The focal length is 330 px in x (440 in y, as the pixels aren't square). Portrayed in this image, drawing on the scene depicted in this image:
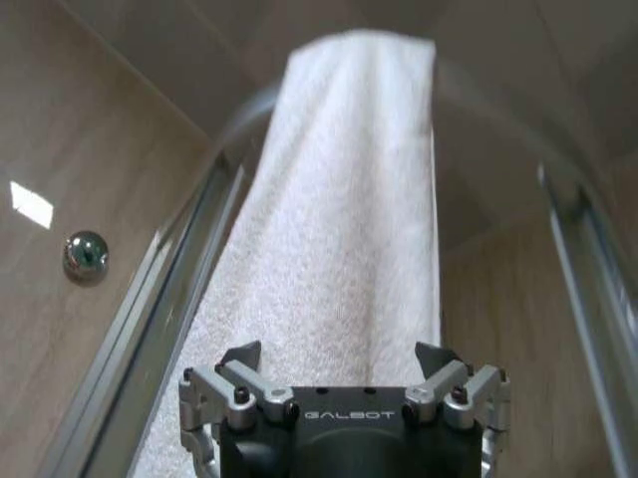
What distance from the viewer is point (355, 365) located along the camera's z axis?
215 millimetres

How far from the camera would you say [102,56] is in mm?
949

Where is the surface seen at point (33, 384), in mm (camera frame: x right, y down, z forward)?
(-583, 215, 652)

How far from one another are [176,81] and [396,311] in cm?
98.5

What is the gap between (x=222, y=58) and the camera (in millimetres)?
919

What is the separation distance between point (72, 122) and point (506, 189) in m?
1.217

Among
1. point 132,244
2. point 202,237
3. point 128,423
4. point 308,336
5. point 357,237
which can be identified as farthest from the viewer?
point 132,244

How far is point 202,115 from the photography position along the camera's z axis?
105.0cm

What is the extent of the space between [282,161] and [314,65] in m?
0.174

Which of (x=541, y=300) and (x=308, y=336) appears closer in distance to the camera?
(x=308, y=336)

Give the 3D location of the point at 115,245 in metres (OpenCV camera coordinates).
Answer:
(-0.531, 0.004, 0.830)

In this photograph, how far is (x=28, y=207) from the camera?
28.99 inches

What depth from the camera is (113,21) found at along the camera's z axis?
3.013 feet

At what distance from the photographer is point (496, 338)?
938mm

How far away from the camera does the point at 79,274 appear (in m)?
0.755

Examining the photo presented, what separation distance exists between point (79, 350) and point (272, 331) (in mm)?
720

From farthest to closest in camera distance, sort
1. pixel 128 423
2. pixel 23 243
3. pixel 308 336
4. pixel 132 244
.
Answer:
pixel 132 244 > pixel 23 243 > pixel 128 423 > pixel 308 336

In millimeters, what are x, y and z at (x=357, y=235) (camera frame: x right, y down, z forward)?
(31, -5, 280)

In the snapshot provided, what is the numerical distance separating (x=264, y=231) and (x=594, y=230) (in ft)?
1.610

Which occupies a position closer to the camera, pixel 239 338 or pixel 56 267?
pixel 239 338

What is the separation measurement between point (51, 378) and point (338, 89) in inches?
29.00

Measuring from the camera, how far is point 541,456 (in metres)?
0.748

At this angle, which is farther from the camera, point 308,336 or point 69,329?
point 69,329
